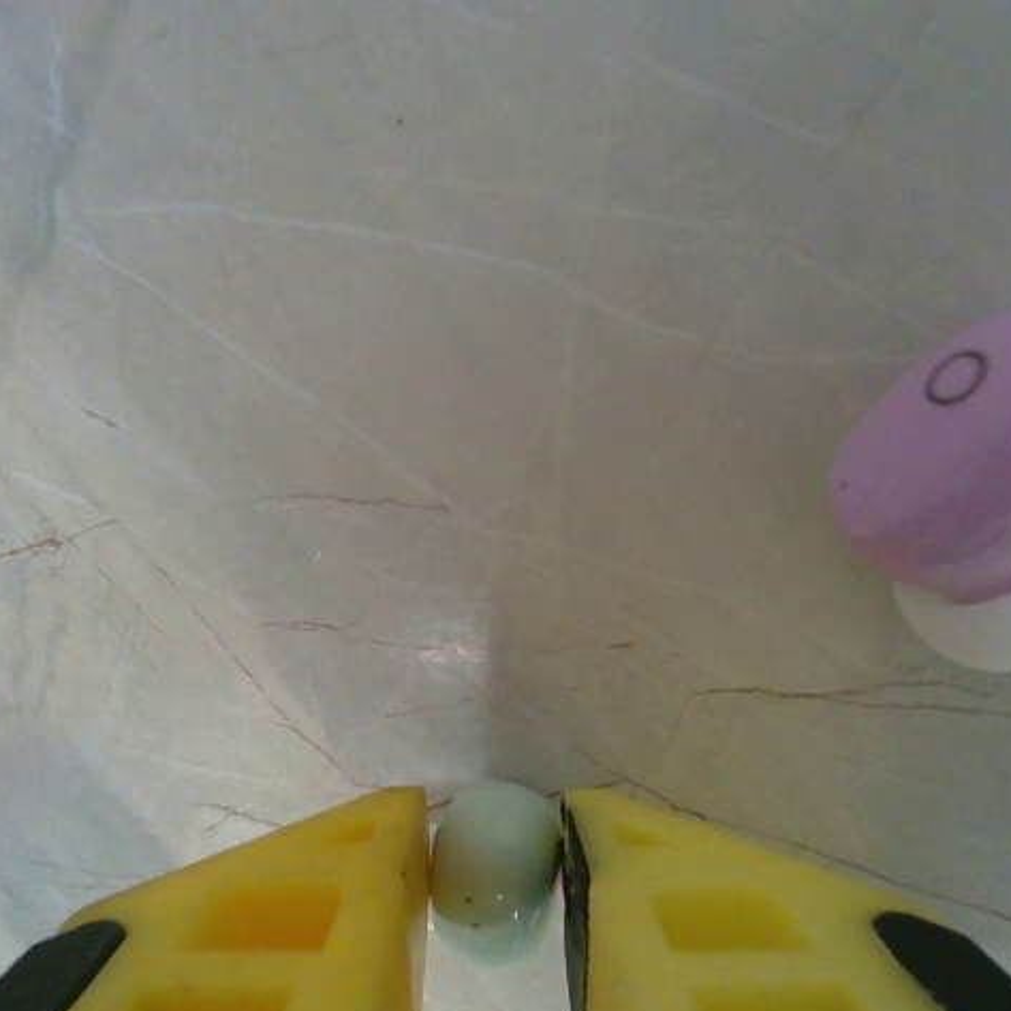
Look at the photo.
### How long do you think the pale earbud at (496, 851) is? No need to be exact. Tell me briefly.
around 2 cm

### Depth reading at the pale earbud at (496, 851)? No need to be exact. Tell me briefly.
Around 9 cm.

